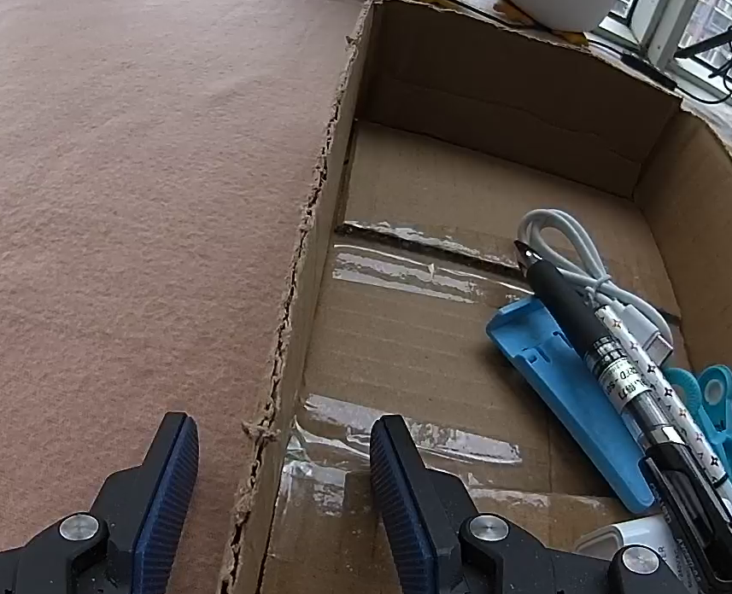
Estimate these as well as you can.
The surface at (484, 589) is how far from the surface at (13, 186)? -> About 199 mm.
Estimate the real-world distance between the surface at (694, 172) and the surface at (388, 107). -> About 149 mm.
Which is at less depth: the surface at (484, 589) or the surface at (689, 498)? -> The surface at (484, 589).
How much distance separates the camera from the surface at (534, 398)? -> About 157 mm.
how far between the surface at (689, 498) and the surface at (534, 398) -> About 62 mm.
